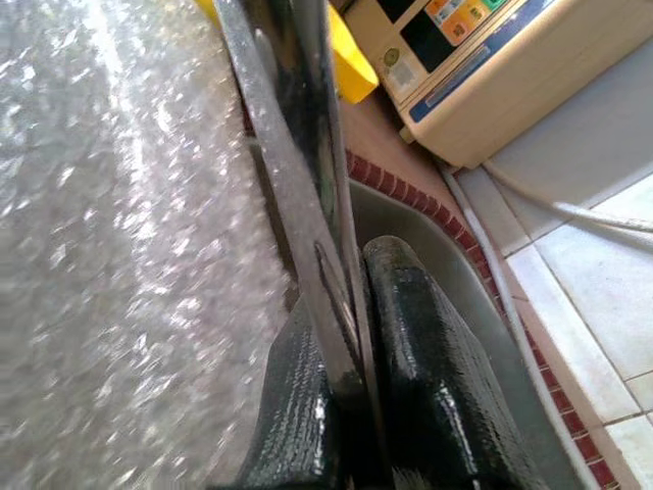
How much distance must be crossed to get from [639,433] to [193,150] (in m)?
0.456

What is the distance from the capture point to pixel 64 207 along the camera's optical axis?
0.095 metres

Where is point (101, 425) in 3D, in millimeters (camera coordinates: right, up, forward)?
(-43, -36, 76)

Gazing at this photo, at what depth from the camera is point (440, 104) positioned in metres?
0.393

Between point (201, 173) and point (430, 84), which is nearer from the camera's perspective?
point (201, 173)

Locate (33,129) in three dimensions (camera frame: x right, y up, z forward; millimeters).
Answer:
(-73, 27, 100)

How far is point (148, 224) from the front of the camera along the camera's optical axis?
0.353 feet

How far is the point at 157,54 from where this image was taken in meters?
0.152

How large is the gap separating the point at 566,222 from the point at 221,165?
431 millimetres

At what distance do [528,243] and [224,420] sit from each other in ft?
1.507

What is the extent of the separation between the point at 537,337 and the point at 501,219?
0.500 feet

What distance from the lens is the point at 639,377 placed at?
379mm

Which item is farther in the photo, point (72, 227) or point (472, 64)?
point (472, 64)

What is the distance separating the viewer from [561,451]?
12.75 inches

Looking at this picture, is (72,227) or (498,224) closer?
(72,227)

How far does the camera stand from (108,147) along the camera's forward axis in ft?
0.369

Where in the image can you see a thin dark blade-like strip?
(296, 185)

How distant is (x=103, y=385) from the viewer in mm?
80
